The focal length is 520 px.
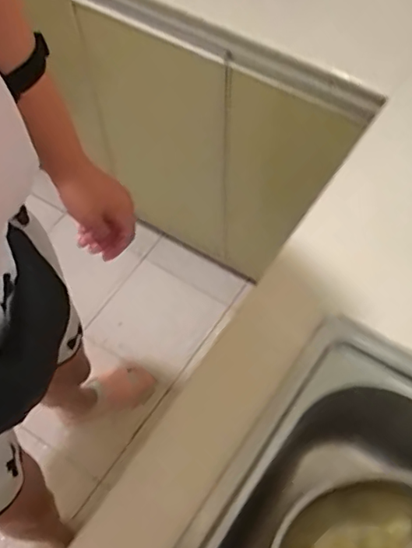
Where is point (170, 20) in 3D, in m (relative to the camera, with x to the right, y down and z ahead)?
(-0.059, -0.396, 0.951)

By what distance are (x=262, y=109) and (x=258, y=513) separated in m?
0.83

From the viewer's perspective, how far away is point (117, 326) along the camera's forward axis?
4.589 ft

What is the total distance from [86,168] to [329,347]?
0.33 meters

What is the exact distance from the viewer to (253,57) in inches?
35.49

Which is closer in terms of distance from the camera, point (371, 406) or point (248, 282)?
point (371, 406)

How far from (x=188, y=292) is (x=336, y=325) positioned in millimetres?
864

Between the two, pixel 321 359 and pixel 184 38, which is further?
pixel 184 38

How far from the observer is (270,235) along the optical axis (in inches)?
50.85

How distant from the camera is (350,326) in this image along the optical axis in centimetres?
59.7

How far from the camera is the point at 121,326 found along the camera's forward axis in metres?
1.40

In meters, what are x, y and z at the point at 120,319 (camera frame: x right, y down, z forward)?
(-0.232, 0.132, 1.407)

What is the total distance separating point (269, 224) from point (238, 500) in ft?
2.69

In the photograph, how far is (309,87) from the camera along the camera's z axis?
0.89 metres

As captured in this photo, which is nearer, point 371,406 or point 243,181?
point 371,406

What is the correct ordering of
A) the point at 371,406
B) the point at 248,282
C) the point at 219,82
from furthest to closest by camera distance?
the point at 248,282, the point at 219,82, the point at 371,406

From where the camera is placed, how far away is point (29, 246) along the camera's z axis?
52.0 cm

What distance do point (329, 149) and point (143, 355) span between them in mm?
660

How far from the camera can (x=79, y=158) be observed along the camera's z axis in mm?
596

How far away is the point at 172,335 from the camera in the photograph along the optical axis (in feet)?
4.56

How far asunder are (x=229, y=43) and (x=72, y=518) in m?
0.98

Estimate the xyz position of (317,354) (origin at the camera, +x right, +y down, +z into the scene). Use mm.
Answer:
(128, 97, 602)

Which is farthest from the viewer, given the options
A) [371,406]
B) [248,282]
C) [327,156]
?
[248,282]
